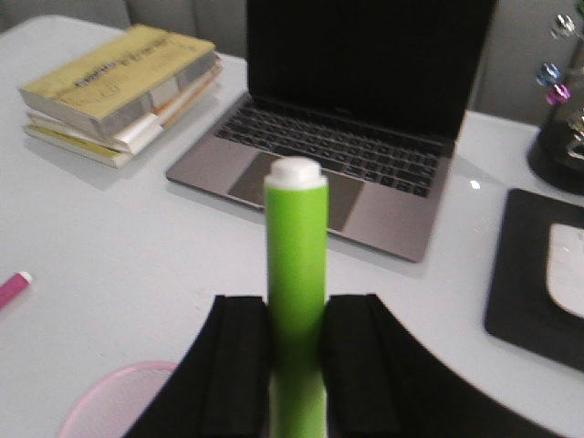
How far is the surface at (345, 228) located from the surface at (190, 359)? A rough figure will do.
39 cm.
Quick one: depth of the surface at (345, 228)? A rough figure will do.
47 cm.
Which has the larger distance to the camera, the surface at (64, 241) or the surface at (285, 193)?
The surface at (64, 241).
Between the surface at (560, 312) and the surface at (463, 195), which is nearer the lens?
The surface at (560, 312).
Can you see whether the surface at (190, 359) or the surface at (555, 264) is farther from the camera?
The surface at (555, 264).
